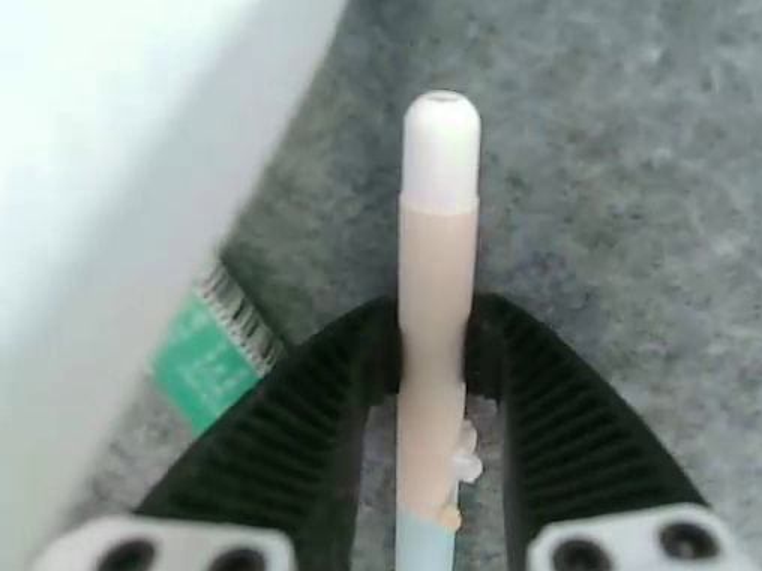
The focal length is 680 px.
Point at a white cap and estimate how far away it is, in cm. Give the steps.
Pixel: (443, 200)
Edges: (438, 214), (442, 90)
Size in pixels = √((442 − 438)² + (214 − 90)²) = 124 px
Actual size ≈ 1.8 cm
Distance = focal length × actual size / size in pixels = 680 × 1.8 / 124 = 9.9 cm
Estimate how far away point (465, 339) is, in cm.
11.9
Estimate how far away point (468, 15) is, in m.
0.10
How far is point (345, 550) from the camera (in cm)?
9.3
